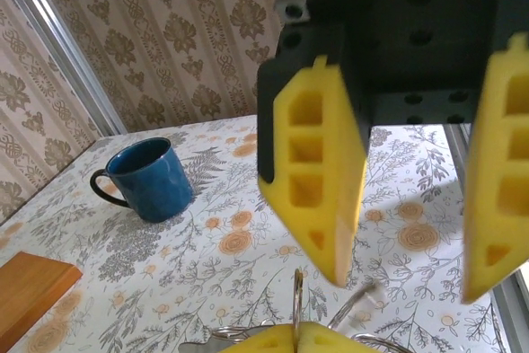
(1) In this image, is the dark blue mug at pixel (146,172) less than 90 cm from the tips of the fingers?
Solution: Yes
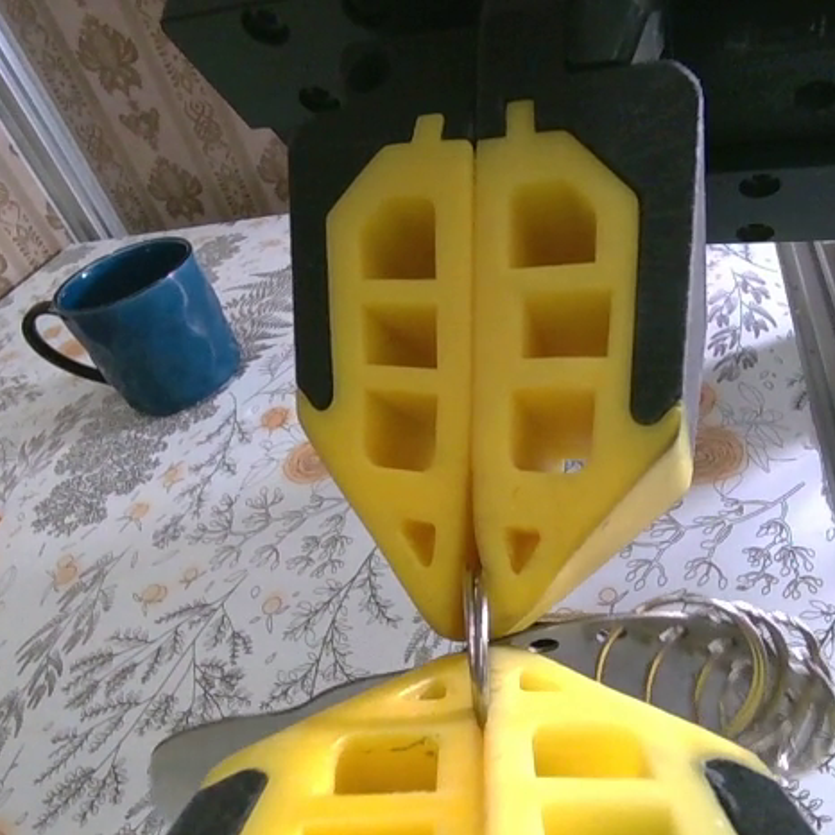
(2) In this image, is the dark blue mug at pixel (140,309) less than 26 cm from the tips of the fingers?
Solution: No
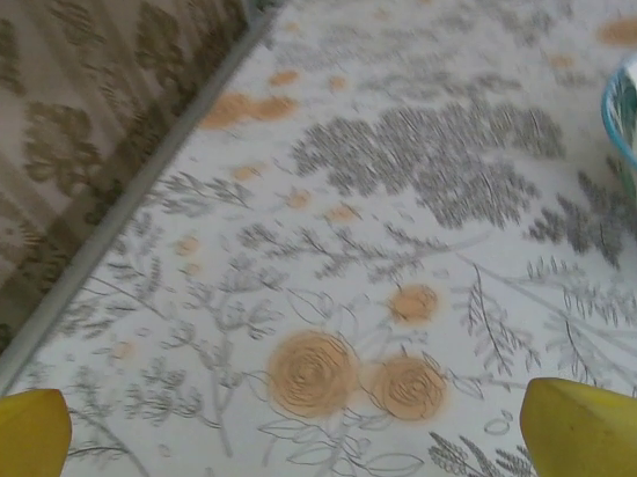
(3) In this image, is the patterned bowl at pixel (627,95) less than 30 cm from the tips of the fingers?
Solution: Yes
